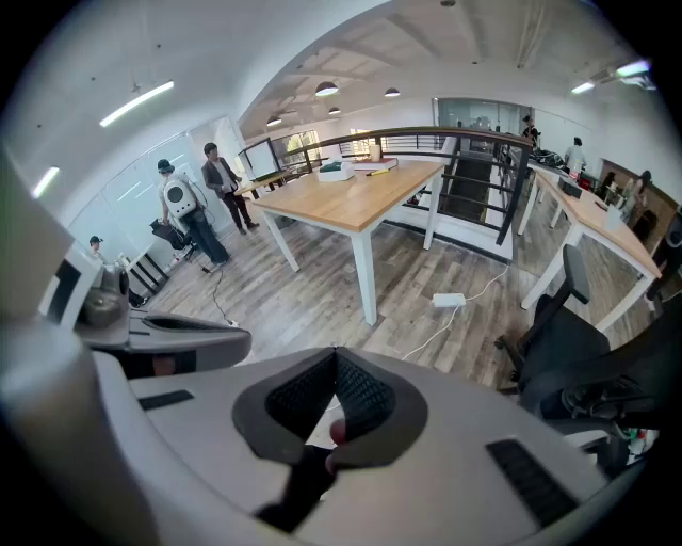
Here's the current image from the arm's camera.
Query: What's the distance between the spot at [304, 311] and the spot at [373, 219]? Give it in metres.
Result: about 0.921 m
Query: What's the distance between the spot at [308, 250] and the spot at [312, 173]? Give it in metres.
Result: about 0.802 m
Query: What's the distance between the spot at [197, 341] and the spot at [380, 334]? Give it in metres.
Result: about 0.998 m
Query: Distance of the spot at [197, 341] from the lens? Give it in metres.
Result: about 0.081 m
Query: Looking at this photo, is the spot at [373, 219] farther from the camera than the spot at [304, 311]?
Result: no
Query: Taking the spot at [380, 334] as the reference, how far behind it is the spot at [312, 173] in depth? Give it in metres.
Result: about 0.308 m
Query: Tell me which of the spot at [268, 241] and the spot at [308, 250] is more distant from the lens.
Result: the spot at [268, 241]
